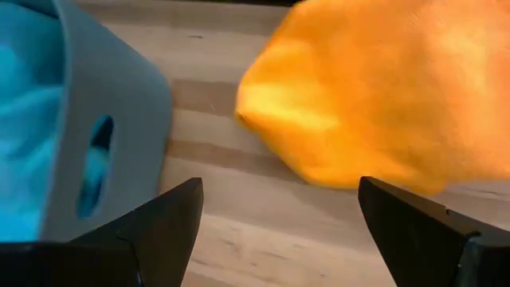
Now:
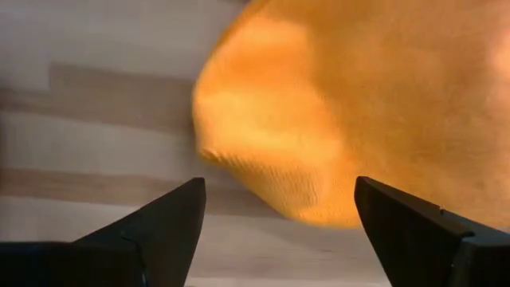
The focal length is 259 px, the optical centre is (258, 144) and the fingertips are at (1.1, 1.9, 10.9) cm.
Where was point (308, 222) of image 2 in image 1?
[316, 180]
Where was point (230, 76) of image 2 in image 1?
[262, 75]
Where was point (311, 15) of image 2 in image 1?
[309, 33]
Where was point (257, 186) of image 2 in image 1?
[277, 147]
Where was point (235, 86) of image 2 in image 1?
[263, 79]
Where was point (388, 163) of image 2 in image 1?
[374, 131]
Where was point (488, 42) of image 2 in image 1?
[425, 30]
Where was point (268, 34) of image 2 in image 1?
[285, 48]
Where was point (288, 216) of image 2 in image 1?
[301, 175]
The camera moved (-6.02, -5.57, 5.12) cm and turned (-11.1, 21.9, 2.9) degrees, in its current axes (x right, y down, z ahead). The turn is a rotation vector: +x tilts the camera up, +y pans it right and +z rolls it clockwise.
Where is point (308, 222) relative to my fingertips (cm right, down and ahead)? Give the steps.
Match in image 1: (316, 180)
Lens distortion: small
With the camera's turn undone = (316, 180) rotated by (11.1, -21.9, -2.9) degrees = (216, 128)
Shift in y = 128 - 222 = -94 px
Pixels from centre = 128 - 144 = -16 px
Depth = (focal length · move down - pixels from centre · move ahead) / shift = (259 · (-5.57) - (-16) · 5.12) / (-94) = (-1442.63 - (-81.92)) / (-94) = -1360.71 / (-94) = 14.5 cm
Right of the camera = (x - centre x) · depth / focal length = (308 - 258) · 14.5 / 259 = 2.8 cm
Down from the camera = (y - centre y) · depth / focal length = (222 - 144) · 14.5 / 259 = 4.4 cm
From the fingertips = (right, down, depth) - fingertips = (2.8, 4.4, 14.5) - (1.1, 1.9, 10.9) = (1.7, 2.5, 3.6) cm
Between the fingers? no
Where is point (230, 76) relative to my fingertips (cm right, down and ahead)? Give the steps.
Match in image 1: (262, 75)
Lens distortion: small
With the camera's turn undone = (262, 75) rotated by (11.1, -21.9, -2.9) degrees = (149, 12)
Shift in x = 149 - 230 = -81 px
Pixels from centre = 149 - 258 = -109 px
Depth = (focal length · move right - pixels from centre · move ahead) / shift = (259 · (-6.02) - (-109) · 5.12) / (-81) = (-1559.18 - (-558.08)) / (-81) = -1001.1 / (-81) = 12.4 cm
Right of the camera = (x - centre x) · depth / focal length = (230 - 258) · 12.4 / 259 = -1.3 cm
Down from the camera = (y - centre y) · depth / focal length = (76 - 144) · 12.4 / 259 = -3.3 cm
From the fingertips = (right, down, depth) - fingertips = (-1.3, -3.3, 12.4) - (1.1, 1.9, 10.9) = (-2.4, -5.2, 1.5) cm
Between the fingers? no
